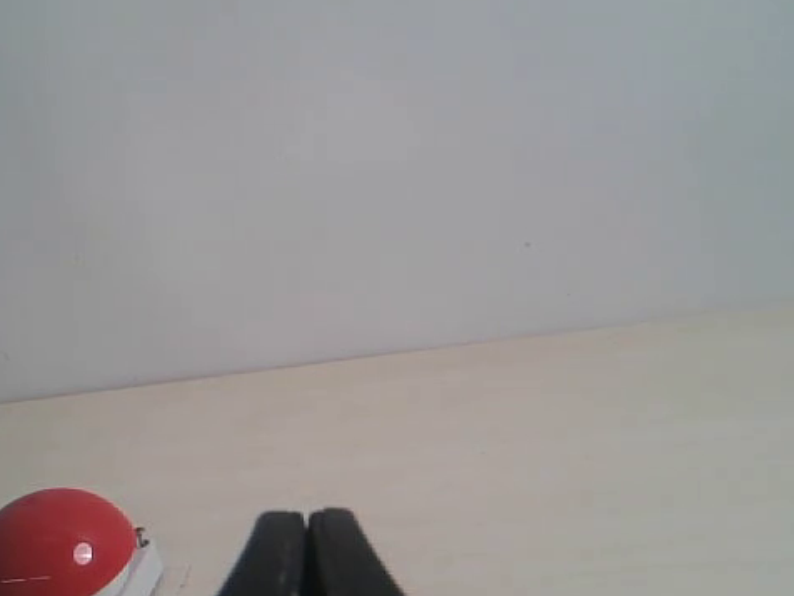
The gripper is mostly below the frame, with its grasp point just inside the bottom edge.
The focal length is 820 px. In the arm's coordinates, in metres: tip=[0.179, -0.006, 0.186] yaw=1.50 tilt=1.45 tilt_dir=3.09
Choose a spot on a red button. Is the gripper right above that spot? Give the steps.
Red button: pixel (57, 545)
Where the gripper would land: below the picture
Error right in the picture ≈ -0.150 m
Error up in the picture ≈ 0.231 m
Picture right, in the arm's axes = (cos(yaw), sin(yaw)) = (cos(1.50), sin(1.50)) = (0.071, 0.997)
Picture up, in the arm's axes = (-sin(yaw), cos(yaw)) = (-0.997, 0.071)
Move = error right × picture right + error up × picture up = -0.150 × (0.071, 0.997) + 0.231 × (-0.997, 0.071) = (-0.241, -0.133) m
New position = tip + move = (0.179, -0.006) + (-0.241, -0.133) = (-0.062, -0.139) m
Length of the move = √((-0.241)² + (-0.133)²) = 0.275 m
Lined up (within 0.02 m)? 0.275 ≥ 0.02, so no
